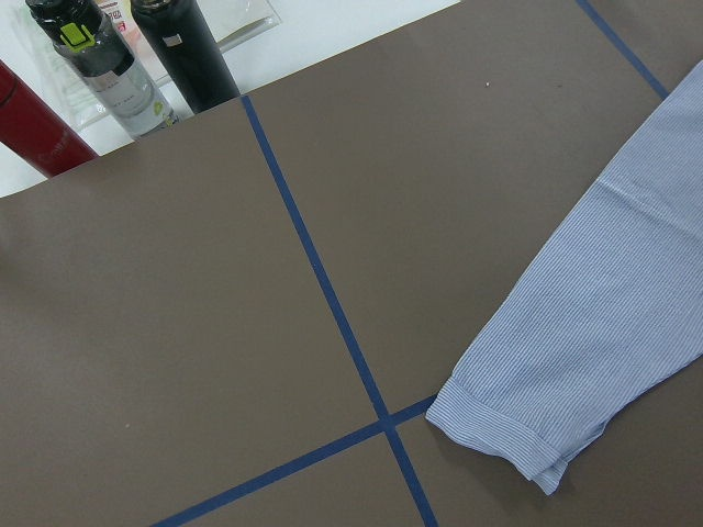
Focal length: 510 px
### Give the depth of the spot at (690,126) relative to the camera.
about 51 centimeters

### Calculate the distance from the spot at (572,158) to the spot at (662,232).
about 11 centimeters

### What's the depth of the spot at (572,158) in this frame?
about 51 centimeters

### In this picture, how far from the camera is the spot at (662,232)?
about 47 centimeters

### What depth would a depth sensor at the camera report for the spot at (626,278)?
about 46 centimeters

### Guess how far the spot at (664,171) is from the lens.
about 50 centimeters

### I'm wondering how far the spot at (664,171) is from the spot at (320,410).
about 40 centimeters

